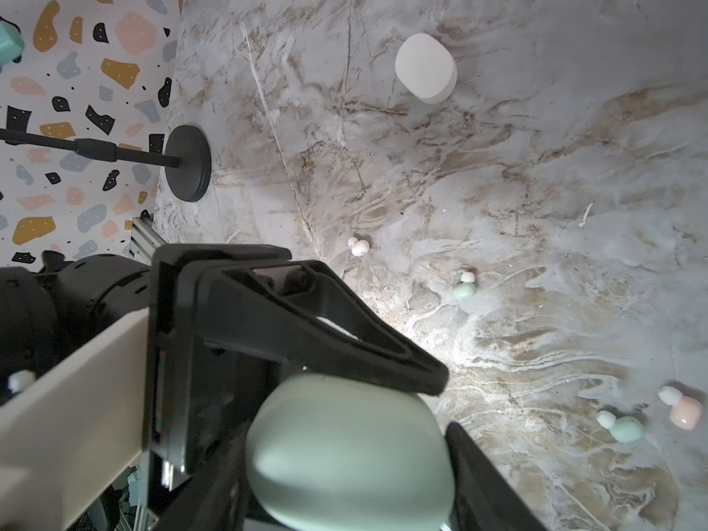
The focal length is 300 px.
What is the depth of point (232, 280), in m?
0.100
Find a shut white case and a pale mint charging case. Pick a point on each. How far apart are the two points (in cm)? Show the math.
Shut white case: pixel (425, 68), depth ≈ 26.8 cm
Pale mint charging case: pixel (351, 448), depth ≈ 7.5 cm
Gap across the image ≈ 21.9 cm
Depth gap = 26.8 - 7.5 = 19.3 cm
Distance = √(gap across the image² + depth gap²) = √(21.9² + 19.3²) = 29.2 cm
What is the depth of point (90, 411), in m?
0.084
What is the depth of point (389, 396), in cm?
8.4
